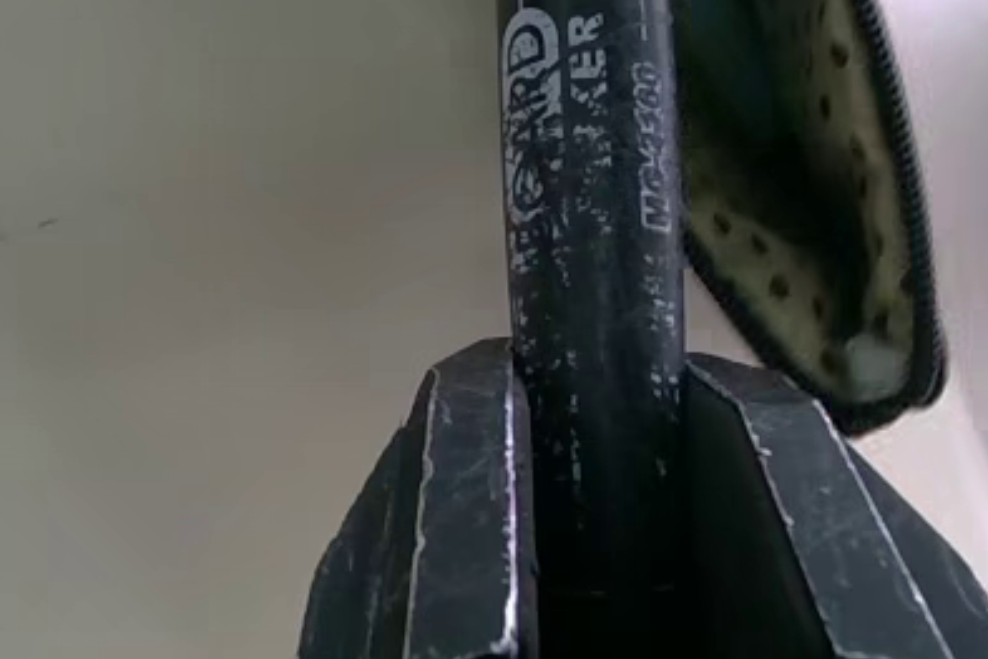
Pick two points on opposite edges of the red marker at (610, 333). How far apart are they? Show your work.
True size ≈ 1.5 cm
Edges: (513, 339), (682, 330)
Size in the image = √((682 − 513)² + (339 − 330)²) = 169 px
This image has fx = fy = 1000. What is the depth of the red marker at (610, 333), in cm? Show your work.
Distance from the camera = focal length × true size / size in the image = 1000 × 1.5 / 169 = 8.9 cm
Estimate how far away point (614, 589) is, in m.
0.082
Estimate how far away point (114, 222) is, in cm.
16.8
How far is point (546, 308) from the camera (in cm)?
9.0
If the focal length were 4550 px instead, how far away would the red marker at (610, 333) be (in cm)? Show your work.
Distance from the camera = focal length × true size / size in the image = 4550 × 1.5 / 169 = 40.4 cm
